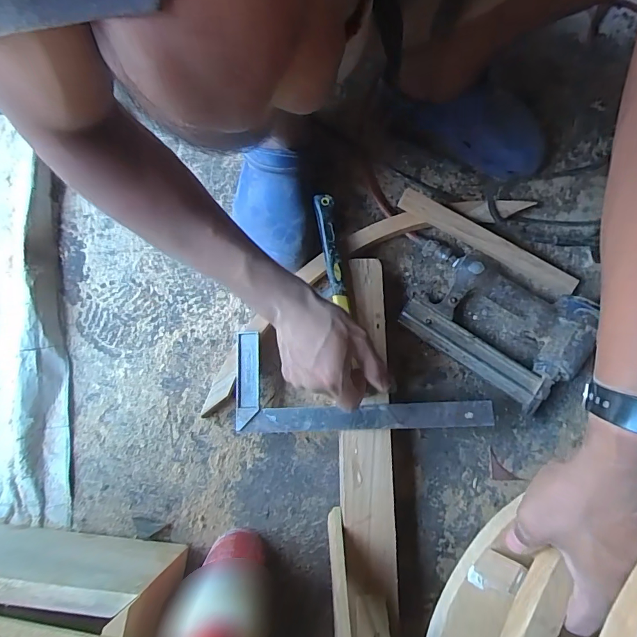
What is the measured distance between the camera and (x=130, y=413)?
0.511 meters

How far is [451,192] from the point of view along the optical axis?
598 mm

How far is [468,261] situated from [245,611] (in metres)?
0.462

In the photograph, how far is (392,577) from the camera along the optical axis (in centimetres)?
43.6

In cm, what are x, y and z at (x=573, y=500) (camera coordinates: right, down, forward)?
(16.2, 11.6, 25.5)

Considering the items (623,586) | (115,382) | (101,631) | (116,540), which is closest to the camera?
(623,586)

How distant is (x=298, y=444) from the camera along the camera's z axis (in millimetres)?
510

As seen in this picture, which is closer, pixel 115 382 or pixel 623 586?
pixel 623 586

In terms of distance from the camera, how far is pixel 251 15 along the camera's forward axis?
0.147 m

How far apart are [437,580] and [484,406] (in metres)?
0.214

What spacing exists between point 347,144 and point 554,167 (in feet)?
1.035

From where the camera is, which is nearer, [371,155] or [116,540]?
[116,540]

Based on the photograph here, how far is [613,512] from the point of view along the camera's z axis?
245mm

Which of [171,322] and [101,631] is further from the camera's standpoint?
[171,322]

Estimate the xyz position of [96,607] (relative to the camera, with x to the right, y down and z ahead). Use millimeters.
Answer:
(-191, 250, 346)

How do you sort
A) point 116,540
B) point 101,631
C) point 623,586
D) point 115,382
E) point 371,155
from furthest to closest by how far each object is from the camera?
point 371,155 > point 115,382 > point 116,540 > point 101,631 > point 623,586

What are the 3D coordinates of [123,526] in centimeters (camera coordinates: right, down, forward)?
(-23.3, 24.9, 47.9)

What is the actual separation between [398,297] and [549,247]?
0.771ft

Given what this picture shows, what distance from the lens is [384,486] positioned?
0.461 m

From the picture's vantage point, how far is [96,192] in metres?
0.305

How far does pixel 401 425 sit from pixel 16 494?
0.469m

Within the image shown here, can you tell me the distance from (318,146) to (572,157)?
0.387 meters

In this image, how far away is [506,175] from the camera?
57.9cm
